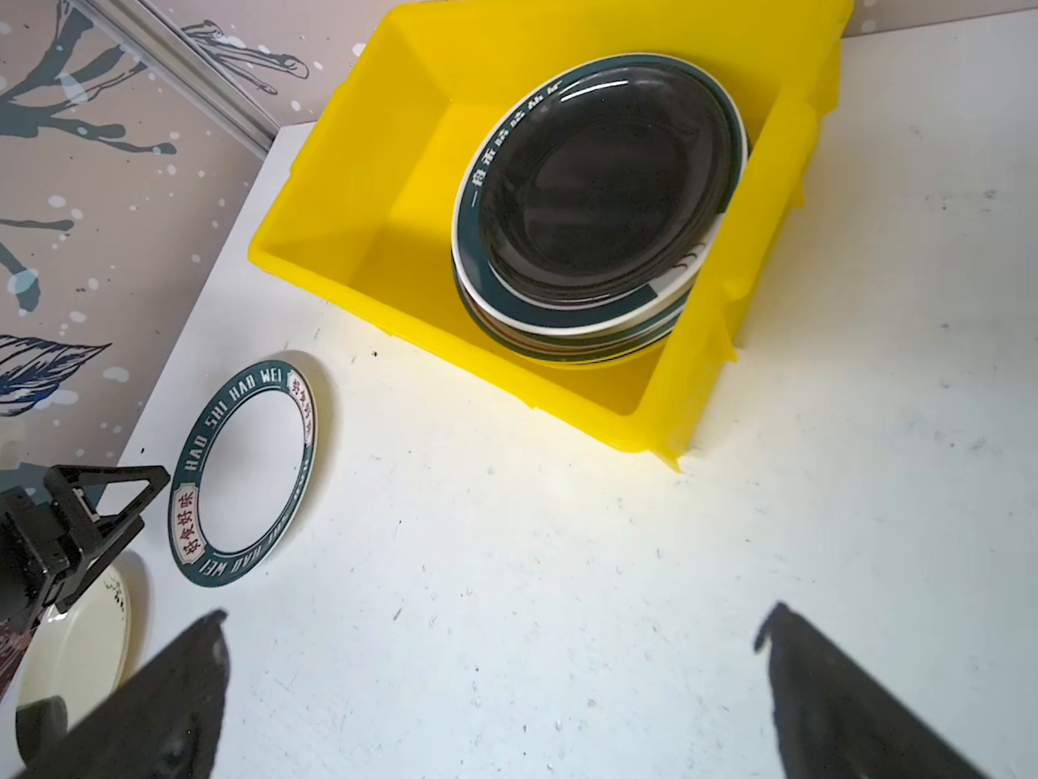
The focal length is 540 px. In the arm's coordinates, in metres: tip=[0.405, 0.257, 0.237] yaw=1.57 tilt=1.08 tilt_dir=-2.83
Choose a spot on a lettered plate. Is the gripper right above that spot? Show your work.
Lettered plate: pixel (248, 475)
Where the gripper would land: (724, 654)
Gap right in the image ≈ -0.370 m
Gap up in the image ≈ 0.135 m
Image right, in the arm's axes = (cos(yaw), sin(yaw)) = (cos(1.57), sin(1.57)) = (0.001, 1.000)
Image up, in the arm's axes = (-sin(yaw), cos(yaw)) = (-1.000, 0.001)
Move = gap right · image right + gap up · image up = -0.370 · (0.001, 1.000) + 0.135 · (-1.000, 0.001) = (-0.135, -0.370) m
New position = tip + move = (0.405, 0.257) + (-0.135, -0.370) = (0.270, -0.113) m
Distance to move = √((-0.135)² + (-0.370)²) = 0.394 m
Lined up (within 0.02 m)? 0.394 ≥ 0.02, so no
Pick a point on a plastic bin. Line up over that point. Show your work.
Plastic bin: pixel (565, 25)
Where the gripper would land: (724, 654)
Gap right in the image ≈ -0.014 m
Gap up in the image ≈ 0.352 m
Image right, in the arm's axes = (cos(yaw), sin(yaw)) = (cos(1.57), sin(1.57)) = (0.001, 1.000)
Image up, in the arm's axes = (-sin(yaw), cos(yaw)) = (-1.000, 0.001)
Move = gap right · image right + gap up · image up = -0.014 · (0.001, 1.000) + 0.352 · (-1.000, 0.001) = (-0.352, -0.014) m
New position = tip + move = (0.405, 0.257) + (-0.352, -0.014) = (0.053, 0.243) m
Distance to move = √((-0.352)² + (-0.014)²) = 0.352 m
Lined up to begin with (within 0.02 m)? 0.352 ≥ 0.02, so no
